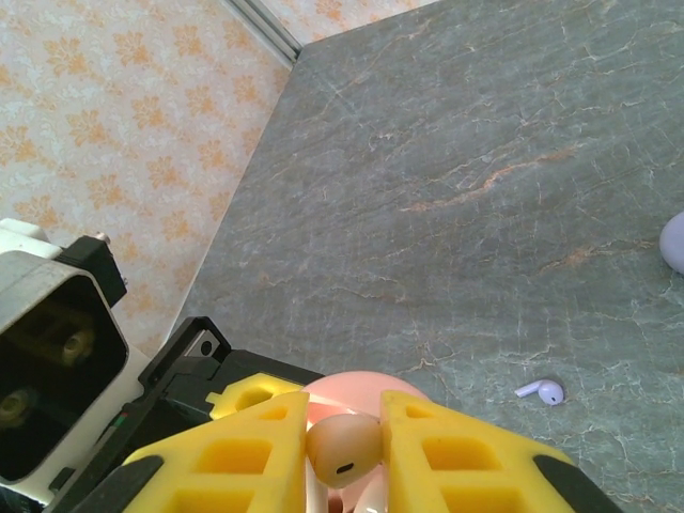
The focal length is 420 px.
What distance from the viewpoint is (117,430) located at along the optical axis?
132 mm

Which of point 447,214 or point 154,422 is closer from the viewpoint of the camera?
point 154,422

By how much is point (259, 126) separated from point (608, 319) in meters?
0.693

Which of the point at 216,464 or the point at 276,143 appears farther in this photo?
the point at 276,143

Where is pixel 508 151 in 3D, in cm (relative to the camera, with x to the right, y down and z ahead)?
(15.6, -9.8, 40.1)

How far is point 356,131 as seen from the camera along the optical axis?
1.851 ft

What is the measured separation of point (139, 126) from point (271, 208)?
0.866ft

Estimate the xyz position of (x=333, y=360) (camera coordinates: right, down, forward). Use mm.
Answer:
(-13, 112, 433)

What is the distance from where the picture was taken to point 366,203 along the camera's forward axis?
497mm

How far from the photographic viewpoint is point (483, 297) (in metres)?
0.359

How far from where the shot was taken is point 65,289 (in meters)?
0.099

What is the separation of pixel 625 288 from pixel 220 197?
0.663 meters

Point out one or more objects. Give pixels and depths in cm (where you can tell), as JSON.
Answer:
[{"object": "lilac earbud", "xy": [542, 391], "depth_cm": 29.3}, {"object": "lilac round case", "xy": [675, 241]}]

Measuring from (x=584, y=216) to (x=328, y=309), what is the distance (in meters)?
0.266

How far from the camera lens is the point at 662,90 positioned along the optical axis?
0.333 metres

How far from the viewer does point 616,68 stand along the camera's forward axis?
36.5 cm

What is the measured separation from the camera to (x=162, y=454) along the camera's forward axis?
0.064 m

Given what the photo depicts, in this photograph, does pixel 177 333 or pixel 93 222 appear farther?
pixel 93 222
